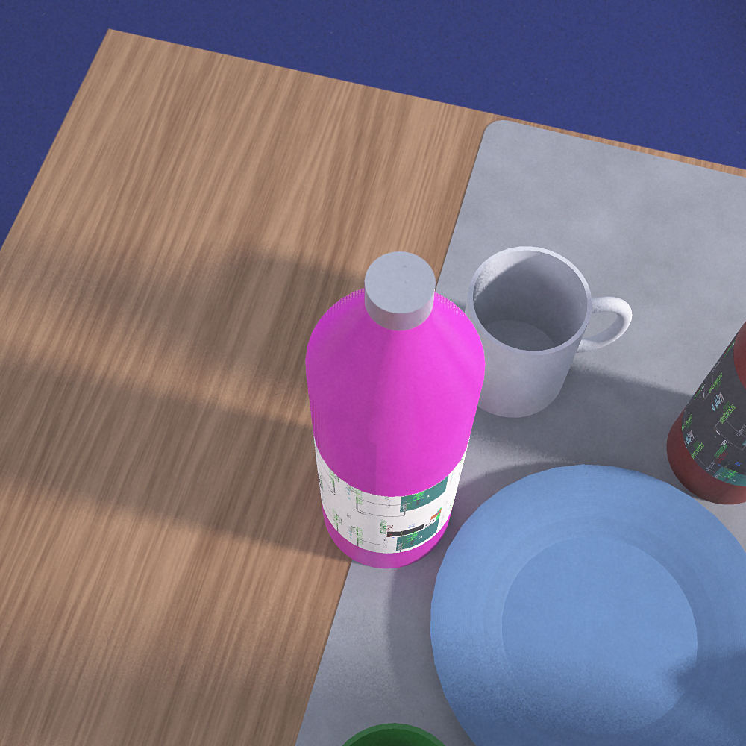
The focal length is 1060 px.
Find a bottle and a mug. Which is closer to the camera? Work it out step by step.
Bottle: pixel (392, 411), depth: about 48.9 cm
Mug: pixel (531, 319), depth: about 77.9 cm
Depths: 48.9 < 77.9
Closer to the camera: bottle
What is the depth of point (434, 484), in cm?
57.3
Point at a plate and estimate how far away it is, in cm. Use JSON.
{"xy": [593, 615], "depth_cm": 69.6}
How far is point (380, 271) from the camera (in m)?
0.450
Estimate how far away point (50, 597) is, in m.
0.704
